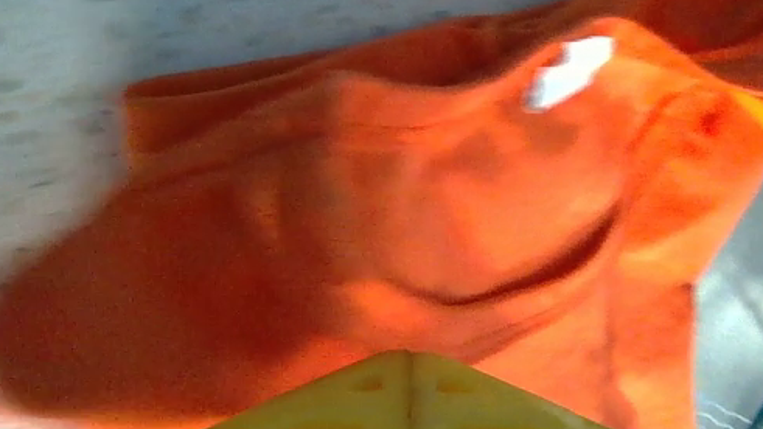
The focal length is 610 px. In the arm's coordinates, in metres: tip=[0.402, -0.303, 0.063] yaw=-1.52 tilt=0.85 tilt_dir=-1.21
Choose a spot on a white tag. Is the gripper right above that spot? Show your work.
White tag: at (558, 81)
Where the gripper would land: (306, 330)
Error right in the image ≈ 0.072 m
Error up in the image ≈ 0.040 m
Image right, in the arm's axes = (cos(yaw), sin(yaw)) = (cos(-1.52), sin(-1.52)) = (0.051, -0.999)
Image up, in the arm's axes = (-sin(yaw), cos(yaw)) = (0.999, 0.051)
Move = error right × image right + error up × image up = 0.072 × (0.051, -0.999) + 0.040 × (0.999, 0.051) = (0.044, -0.070) m
New position = tip + move = (0.402, -0.303) + (0.044, -0.070) = (0.446, -0.373) m
Length of the move = √(0.044² + (-0.070)²) = 0.083 m
Lined up (within 0.02 m)? 0.083 ≥ 0.02, so no
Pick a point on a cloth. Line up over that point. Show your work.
Cloth: at (319, 212)
Where the gripper would land: (306, 330)
Error right in the image ≈ 0.003 m
Error up in the image ≈ 0.022 m
Image right, in the arm's axes = (cos(yaw), sin(yaw)) = (cos(-1.52), sin(-1.52)) = (0.051, -0.999)
Image up, in the arm's axes = (-sin(yaw), cos(yaw)) = (0.999, 0.051)
Move = error right × image right + error up × image up = 0.003 × (0.051, -0.999) + 0.022 × (0.999, 0.051) = (0.022, -0.002) m
New position = tip + move = (0.402, -0.303) + (0.022, -0.002) = (0.424, -0.305) m
Length of the move = √(0.022² + (-0.002)²) = 0.022 m
Lined up already (within 0.02 m)? 0.022 ≥ 0.02, so no
